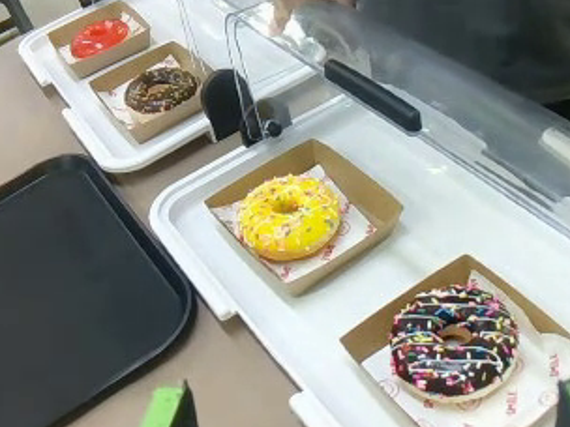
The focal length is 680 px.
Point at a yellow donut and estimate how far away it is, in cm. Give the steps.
Location: (293, 212)
Opposite edges: (239, 219), (338, 219)
Size in pixels = 338 − 239 = 99 px
Real size ≈ 8.8 cm
Depth = focal length × real size / size in pixels = 680 × 8.8 / 99 = 60.4 cm
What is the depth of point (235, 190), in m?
0.636
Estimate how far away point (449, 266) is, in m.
0.527
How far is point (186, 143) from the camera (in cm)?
75.1
